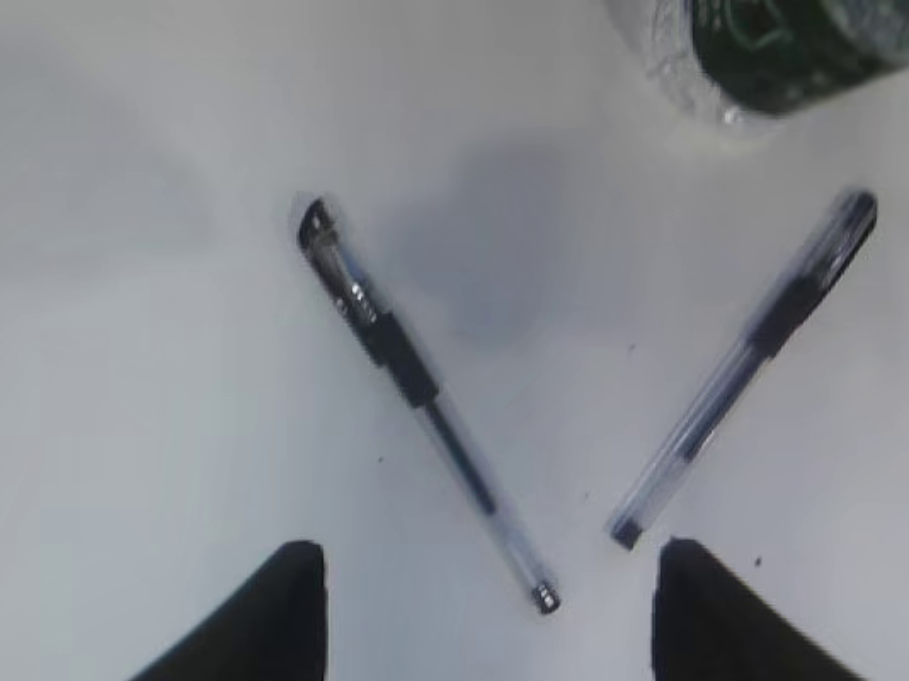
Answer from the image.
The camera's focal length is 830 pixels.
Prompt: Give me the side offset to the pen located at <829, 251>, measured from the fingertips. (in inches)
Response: 4.8 inches right.

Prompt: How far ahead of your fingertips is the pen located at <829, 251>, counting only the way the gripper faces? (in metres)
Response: 0.196 metres.

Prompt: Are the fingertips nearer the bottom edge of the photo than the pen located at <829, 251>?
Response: Yes.

